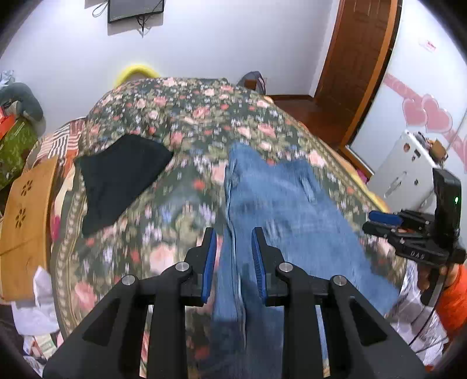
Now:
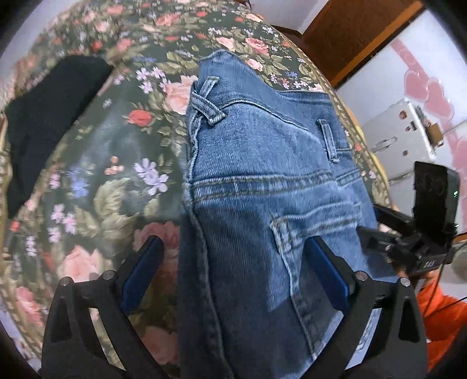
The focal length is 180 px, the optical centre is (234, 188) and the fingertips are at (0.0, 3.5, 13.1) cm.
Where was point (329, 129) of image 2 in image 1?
[309, 182]
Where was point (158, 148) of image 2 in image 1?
[210, 200]
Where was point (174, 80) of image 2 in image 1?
[215, 164]
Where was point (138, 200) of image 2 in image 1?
[200, 223]
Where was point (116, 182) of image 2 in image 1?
[188, 214]
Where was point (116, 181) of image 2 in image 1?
[188, 214]
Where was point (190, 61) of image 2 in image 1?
[222, 150]
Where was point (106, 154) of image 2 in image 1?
[182, 202]
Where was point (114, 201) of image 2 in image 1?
[187, 223]
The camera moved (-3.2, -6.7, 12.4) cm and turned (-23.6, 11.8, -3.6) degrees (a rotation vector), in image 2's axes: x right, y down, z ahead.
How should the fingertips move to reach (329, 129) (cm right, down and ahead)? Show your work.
Same point in image 1: (309, 182)
Lens distortion: too large to triangulate
Depth by eye ≈ 17.8 cm
Right of the camera ≈ 10.9 cm
Down from the camera ≈ -6.7 cm
From the fingertips = (right, down, depth) − fingertips = (10.9, -6.7, 17.8) − (0.0, 3.5, 13.1) = (10.9, -10.2, 4.7) cm
Between the fingers? no
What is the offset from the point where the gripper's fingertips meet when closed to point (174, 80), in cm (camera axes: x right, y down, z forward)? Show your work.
Same point in image 1: (215, 164)
Lens distortion: too large to triangulate
Depth by eye ≈ 15.5 cm
Right of the camera ≈ -6.2 cm
Down from the camera ≈ -11.2 cm
From the fingertips = (right, down, depth) − fingertips = (-6.2, -11.2, 15.5) − (0.0, 3.5, 13.1) = (-6.2, -14.7, 2.4) cm
Between the fingers? no
